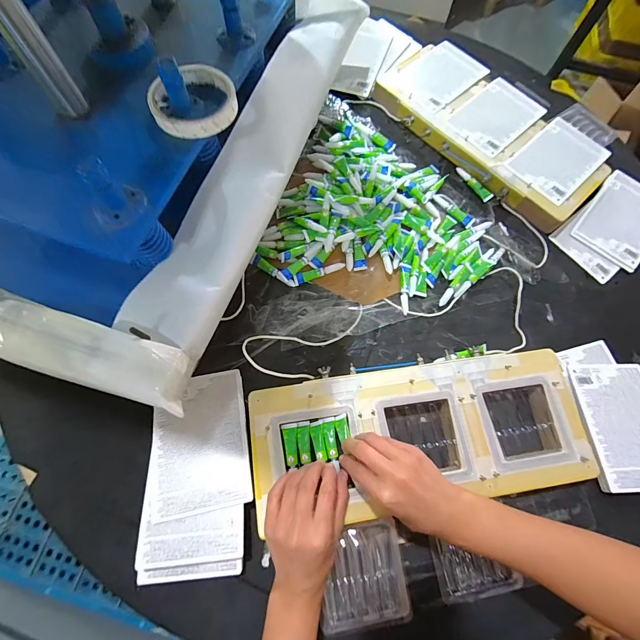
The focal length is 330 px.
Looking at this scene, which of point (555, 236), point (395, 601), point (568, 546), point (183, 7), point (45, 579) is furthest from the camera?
point (45, 579)

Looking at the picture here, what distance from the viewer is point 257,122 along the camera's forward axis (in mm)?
410

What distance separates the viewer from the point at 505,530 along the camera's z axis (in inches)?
12.45

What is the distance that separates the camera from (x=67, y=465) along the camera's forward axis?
425 millimetres

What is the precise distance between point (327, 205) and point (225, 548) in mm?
475

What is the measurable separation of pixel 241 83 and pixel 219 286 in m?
0.247

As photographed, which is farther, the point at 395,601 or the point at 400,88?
the point at 400,88

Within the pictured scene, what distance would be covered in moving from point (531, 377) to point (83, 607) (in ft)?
2.993

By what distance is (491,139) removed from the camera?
0.586 meters

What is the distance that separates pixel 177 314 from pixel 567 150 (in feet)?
2.286

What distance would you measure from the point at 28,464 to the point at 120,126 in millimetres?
425

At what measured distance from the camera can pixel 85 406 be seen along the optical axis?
0.445 metres

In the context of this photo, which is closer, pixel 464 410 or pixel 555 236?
pixel 464 410

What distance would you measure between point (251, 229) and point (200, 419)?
0.833ft

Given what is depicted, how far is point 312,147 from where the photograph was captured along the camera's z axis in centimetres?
60.5

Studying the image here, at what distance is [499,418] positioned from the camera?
17.26 inches

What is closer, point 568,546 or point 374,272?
point 568,546

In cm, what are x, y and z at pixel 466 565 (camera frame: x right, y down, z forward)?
(18.0, 30.0, 40.1)

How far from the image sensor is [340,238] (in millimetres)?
516

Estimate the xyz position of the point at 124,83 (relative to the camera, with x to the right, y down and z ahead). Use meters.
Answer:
(-0.218, -0.265, 0.368)

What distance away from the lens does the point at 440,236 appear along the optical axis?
53.9 centimetres

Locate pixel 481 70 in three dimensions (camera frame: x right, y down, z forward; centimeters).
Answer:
(30.9, -47.6, 62.7)

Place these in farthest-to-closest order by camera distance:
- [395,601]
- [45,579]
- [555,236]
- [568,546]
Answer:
[45,579]
[555,236]
[395,601]
[568,546]
